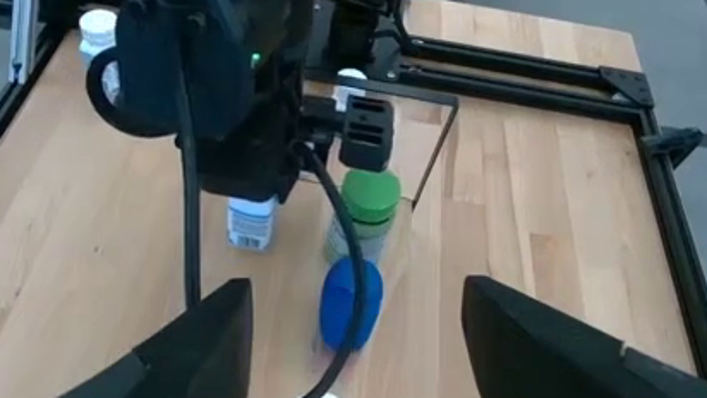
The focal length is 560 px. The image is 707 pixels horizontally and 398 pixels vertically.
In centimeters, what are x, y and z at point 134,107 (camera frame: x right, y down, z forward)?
(-10.2, -4.3, 25.1)

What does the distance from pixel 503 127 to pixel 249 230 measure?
0.371 metres

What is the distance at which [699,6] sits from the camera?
249.8 cm

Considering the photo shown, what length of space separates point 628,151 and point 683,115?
1601 millimetres

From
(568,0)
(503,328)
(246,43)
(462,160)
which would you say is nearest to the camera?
(503,328)

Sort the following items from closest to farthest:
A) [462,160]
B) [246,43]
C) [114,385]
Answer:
[114,385]
[246,43]
[462,160]

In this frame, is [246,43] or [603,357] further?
[246,43]

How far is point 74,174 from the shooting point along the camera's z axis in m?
0.551

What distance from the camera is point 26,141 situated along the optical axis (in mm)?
566

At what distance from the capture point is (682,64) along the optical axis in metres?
2.228

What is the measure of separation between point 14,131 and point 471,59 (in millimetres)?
548

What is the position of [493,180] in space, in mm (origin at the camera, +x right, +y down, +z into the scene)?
(154, -20, 634)

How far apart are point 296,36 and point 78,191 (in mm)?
351

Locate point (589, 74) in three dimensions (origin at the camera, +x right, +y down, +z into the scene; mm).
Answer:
(298, -158, 733)

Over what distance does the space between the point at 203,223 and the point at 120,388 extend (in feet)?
1.466

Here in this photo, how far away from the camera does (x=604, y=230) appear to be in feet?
2.021

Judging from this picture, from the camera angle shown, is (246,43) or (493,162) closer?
(246,43)

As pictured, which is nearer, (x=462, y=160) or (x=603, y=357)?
(x=603, y=357)

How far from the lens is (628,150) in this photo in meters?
0.694

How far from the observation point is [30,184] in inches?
21.11

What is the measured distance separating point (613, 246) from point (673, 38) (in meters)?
2.099

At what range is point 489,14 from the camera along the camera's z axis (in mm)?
809

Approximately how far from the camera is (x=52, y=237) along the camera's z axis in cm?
50.6
